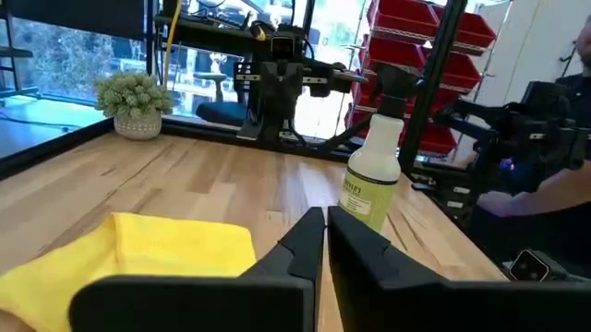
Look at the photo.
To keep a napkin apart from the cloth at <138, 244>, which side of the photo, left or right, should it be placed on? Right
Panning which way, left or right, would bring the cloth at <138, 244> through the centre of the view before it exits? Left
